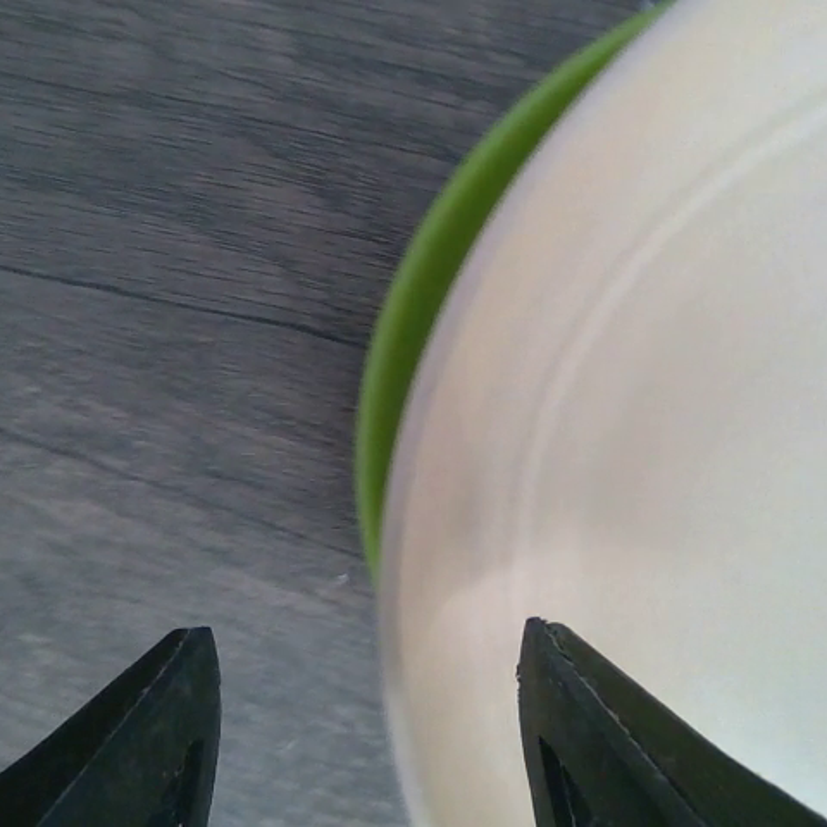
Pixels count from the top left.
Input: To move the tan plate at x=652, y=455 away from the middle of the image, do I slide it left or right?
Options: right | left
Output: right
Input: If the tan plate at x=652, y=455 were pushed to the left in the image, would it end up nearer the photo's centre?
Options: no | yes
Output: yes
